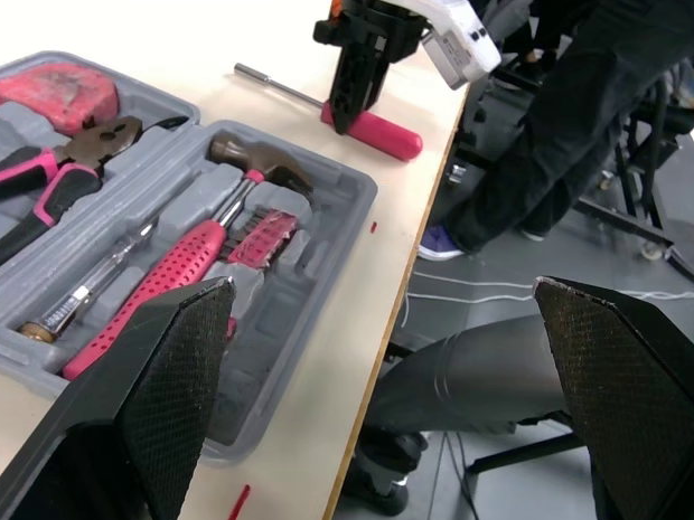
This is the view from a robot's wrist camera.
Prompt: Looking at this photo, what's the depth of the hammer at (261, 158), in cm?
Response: approximately 28.5 centimeters

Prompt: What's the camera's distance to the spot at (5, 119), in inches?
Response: approximately 10.0 inches

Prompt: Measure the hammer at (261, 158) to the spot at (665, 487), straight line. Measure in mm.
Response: approximately 264 millimeters

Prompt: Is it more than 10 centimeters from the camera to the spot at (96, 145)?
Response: yes

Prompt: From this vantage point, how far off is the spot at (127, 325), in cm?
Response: approximately 6.9 centimeters

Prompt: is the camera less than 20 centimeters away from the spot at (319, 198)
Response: no

